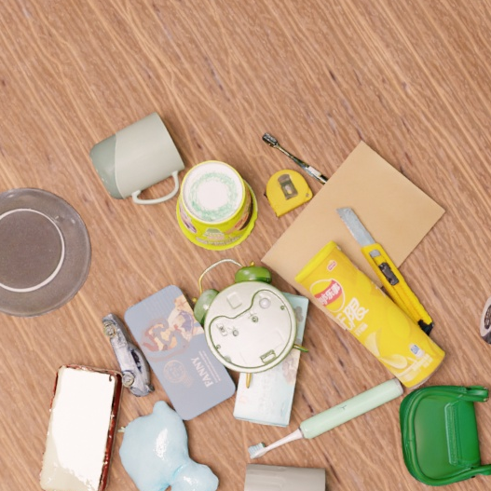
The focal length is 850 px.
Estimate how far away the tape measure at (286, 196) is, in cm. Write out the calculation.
Opposite edges: (267, 200), (306, 179)
Real size ≈ 6.0 cm
Apparent size = √((306 − 267)² + (200 − 179)²) = 44 px
Distance = focal length × real size ÷ apparent size = 850 × 6.0 ÷ 44 = 115.9 cm
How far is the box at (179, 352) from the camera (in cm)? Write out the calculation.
Opposite edges: (148, 296), (212, 408)
Real size ≈ 17.0 cm
Apparent size = √((212 − 148)² + (408 − 296)²) = 129 px
Distance = focal length × real size ÷ apparent size = 850 × 17.0 ÷ 129 = 112.0 cm
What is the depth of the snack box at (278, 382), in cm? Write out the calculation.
Opposite edges: (284, 293), (260, 424)
Real size ≈ 17.8 cm
Apparent size = √((284 − 260)² + (424 − 293)²) = 133 px
Distance = focal length × real size ÷ apparent size = 850 × 17.8 ÷ 133 = 113.8 cm
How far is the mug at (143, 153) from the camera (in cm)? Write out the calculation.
Opposite edges: (121, 129), (160, 203)
Real size ≈ 11.1 cm
Apparent size = √((160 − 121)² + (203 − 129)²) = 84 px
Distance = focal length × real size ÷ apparent size = 850 × 11.1 ÷ 84 = 112.3 cm
